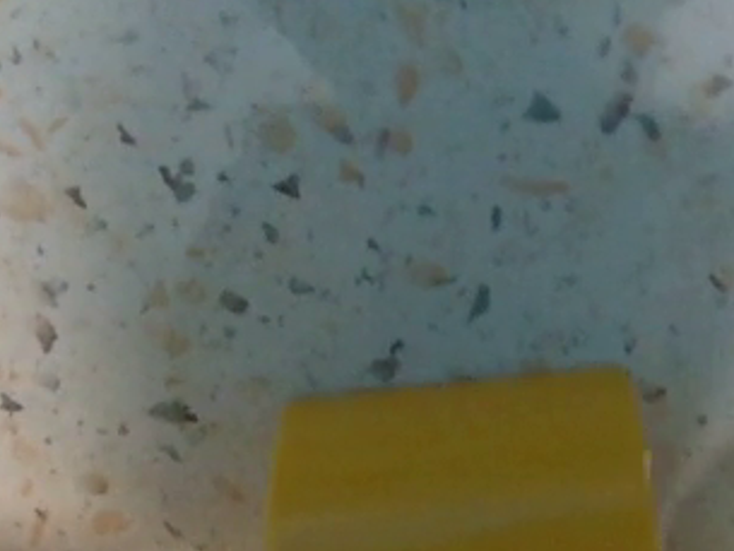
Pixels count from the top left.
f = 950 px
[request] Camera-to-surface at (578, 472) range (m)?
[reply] around 0.073 m
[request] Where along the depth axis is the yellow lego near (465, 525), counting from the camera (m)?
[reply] around 0.072 m
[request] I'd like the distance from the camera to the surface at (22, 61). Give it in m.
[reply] around 0.079 m
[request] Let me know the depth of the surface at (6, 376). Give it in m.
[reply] around 0.092 m
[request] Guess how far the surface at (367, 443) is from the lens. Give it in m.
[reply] around 0.080 m
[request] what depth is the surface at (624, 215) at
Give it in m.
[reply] around 0.077 m
